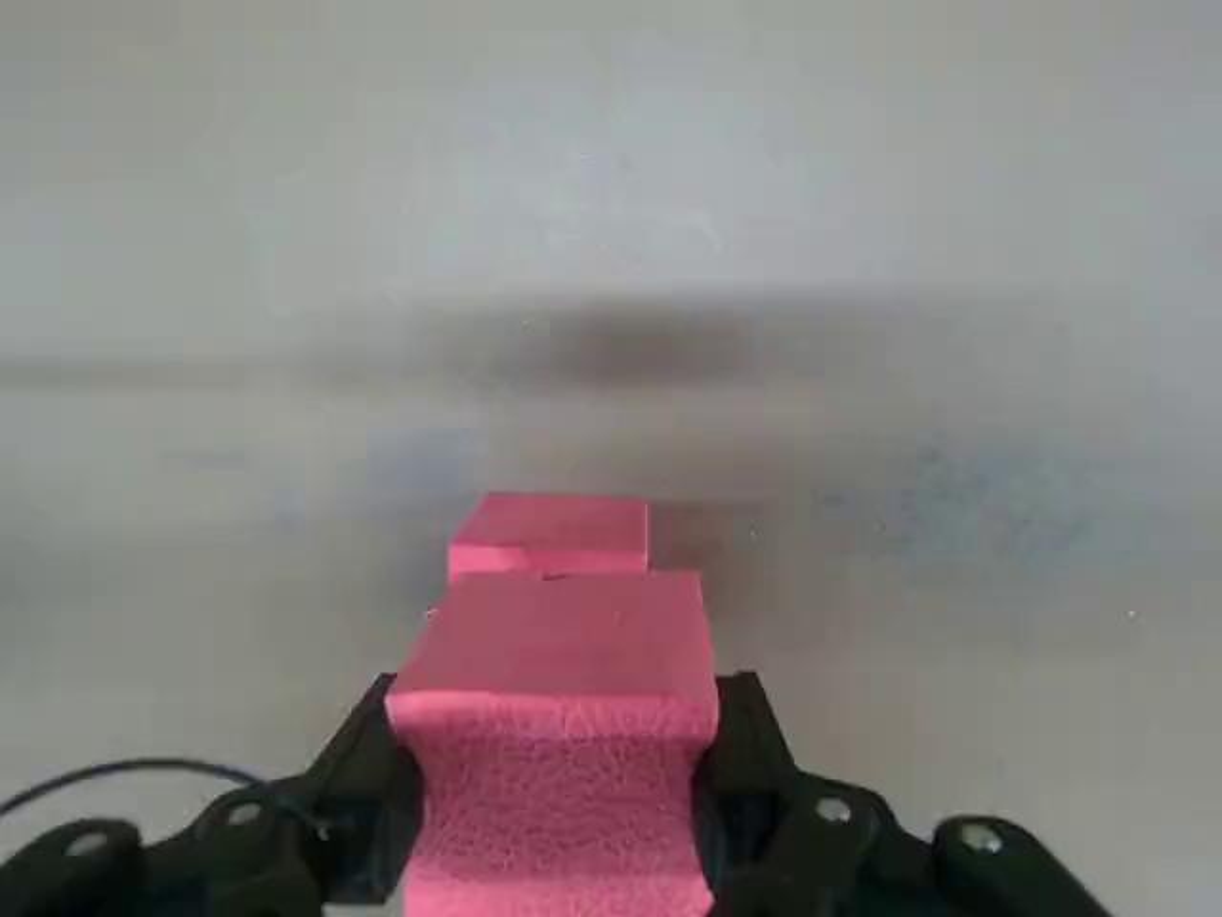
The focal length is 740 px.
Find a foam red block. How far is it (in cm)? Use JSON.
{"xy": [554, 702], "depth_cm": 11.6}
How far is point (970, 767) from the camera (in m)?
0.31
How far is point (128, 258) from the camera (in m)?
0.27
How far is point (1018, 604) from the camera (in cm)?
28.9
